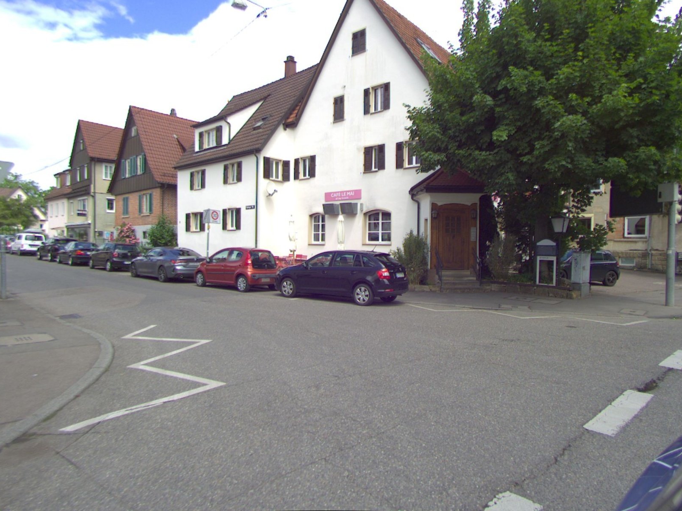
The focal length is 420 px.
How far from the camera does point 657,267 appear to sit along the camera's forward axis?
29.0 m

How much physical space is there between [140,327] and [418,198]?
1185cm

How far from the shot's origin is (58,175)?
45.1 metres

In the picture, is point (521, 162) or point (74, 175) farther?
point (74, 175)

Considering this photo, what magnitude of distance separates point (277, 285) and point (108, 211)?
105ft

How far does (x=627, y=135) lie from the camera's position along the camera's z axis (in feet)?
33.0

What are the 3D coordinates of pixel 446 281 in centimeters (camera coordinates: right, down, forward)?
(370, 88, 1503)

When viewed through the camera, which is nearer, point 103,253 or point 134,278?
point 134,278

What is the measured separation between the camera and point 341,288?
11.7 meters

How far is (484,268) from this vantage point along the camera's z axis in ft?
56.2

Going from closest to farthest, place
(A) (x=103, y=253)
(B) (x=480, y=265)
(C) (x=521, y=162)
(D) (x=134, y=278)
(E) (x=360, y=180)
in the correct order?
(C) (x=521, y=162) < (B) (x=480, y=265) < (D) (x=134, y=278) < (E) (x=360, y=180) < (A) (x=103, y=253)

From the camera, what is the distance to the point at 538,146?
10.0m

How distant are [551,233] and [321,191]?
1013 cm

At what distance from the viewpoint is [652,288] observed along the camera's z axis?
16.7m

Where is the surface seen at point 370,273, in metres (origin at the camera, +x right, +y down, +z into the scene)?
(0.76, 0.45, 11.21)

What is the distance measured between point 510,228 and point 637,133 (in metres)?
7.47

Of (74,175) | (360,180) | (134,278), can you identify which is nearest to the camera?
(134,278)

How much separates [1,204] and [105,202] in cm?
2805

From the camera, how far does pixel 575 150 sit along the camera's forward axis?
9.99 m

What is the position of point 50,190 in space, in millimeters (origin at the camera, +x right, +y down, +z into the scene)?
(-32948, -7037, 46794)

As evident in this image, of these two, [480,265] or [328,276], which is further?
[480,265]

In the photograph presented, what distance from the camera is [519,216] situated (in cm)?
1595

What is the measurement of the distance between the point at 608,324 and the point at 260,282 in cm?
967
